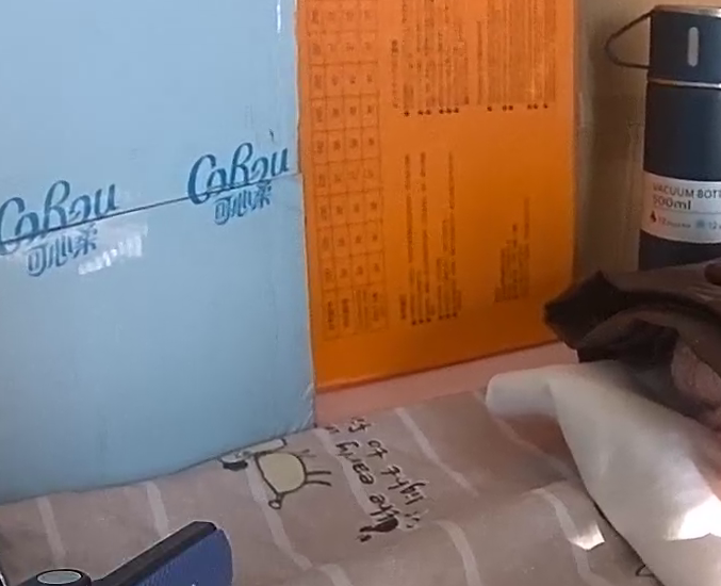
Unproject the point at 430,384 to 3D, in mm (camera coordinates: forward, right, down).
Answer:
(470, 41, 54)

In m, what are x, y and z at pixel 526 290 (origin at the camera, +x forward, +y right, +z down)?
(0.502, 0.106, -0.002)

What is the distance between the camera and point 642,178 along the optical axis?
0.477m

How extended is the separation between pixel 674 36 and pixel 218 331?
12.11 inches

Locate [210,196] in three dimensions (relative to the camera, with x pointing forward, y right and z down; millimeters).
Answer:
(341, -66, -42)

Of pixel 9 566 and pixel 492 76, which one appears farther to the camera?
pixel 492 76

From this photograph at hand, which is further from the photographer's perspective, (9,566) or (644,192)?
(644,192)

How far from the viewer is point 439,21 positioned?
435 mm

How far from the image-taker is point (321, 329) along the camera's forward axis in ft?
1.506

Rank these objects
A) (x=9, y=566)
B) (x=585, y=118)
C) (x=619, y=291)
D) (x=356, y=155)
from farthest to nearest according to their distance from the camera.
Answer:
1. (x=585, y=118)
2. (x=356, y=155)
3. (x=619, y=291)
4. (x=9, y=566)

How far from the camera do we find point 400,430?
39.9 centimetres

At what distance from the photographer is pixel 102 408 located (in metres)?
0.322

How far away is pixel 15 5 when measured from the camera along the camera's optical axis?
0.265m

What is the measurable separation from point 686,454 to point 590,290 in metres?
0.110

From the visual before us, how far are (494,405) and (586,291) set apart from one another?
2.80 inches

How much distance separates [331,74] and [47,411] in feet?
0.756

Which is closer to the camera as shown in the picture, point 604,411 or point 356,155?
point 604,411

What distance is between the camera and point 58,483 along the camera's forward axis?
311 mm

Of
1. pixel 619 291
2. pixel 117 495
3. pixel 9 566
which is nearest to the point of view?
pixel 9 566

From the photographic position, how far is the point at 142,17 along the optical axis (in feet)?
0.989

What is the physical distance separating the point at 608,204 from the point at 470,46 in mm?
150

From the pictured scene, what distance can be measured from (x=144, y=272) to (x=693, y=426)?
0.771 ft

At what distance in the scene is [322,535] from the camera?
12.79 inches
